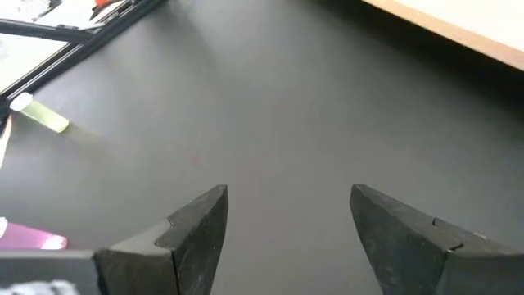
Prompt: To centre the white cap near (22, 101), which direction would be counterproductive to pan, left or right?
Response: Right

Prompt: Would taping a card over the left half of the image leave the pink bottle near (20, 237) mostly uncovered?
Response: No

